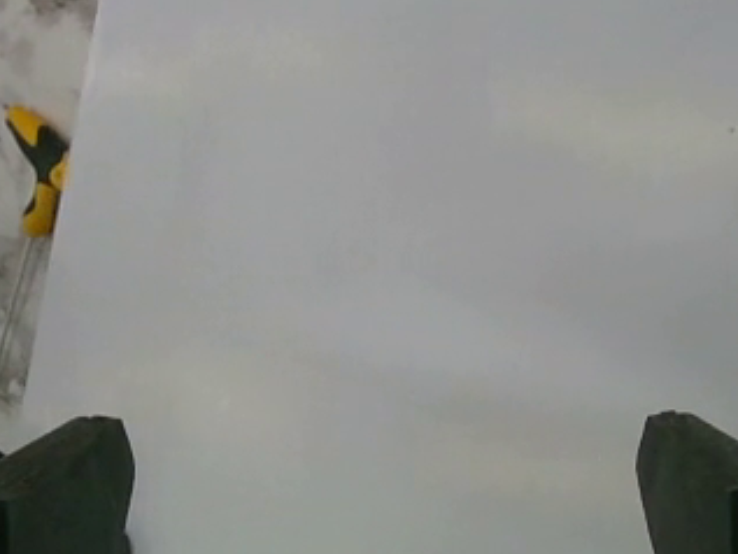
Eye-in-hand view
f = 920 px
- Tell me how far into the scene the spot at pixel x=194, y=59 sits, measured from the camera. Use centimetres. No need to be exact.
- I'd estimate 42 cm.
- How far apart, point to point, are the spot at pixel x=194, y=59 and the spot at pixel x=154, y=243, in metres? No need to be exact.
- About 0.09 m.
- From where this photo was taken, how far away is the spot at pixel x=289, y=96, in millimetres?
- Around 382 mm.
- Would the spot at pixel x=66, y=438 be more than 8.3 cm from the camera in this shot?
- Yep
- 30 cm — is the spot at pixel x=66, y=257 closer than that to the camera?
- Nope
